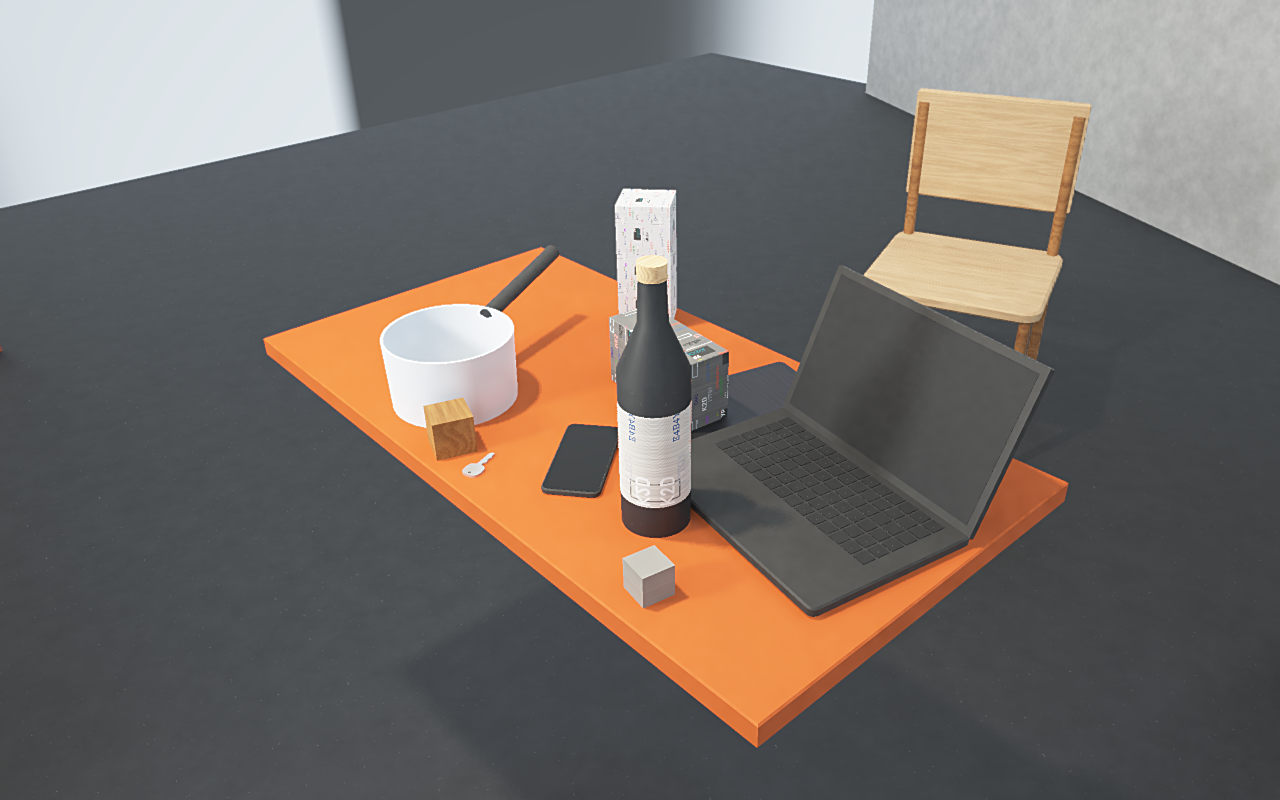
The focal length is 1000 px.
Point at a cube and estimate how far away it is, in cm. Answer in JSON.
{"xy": [450, 428], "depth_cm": 118.5}
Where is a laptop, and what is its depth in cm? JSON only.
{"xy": [869, 448], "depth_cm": 114.6}
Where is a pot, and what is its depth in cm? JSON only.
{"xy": [456, 342], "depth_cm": 138.1}
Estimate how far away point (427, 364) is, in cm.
121.3
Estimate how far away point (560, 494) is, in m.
1.131
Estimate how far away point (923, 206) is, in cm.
428.7
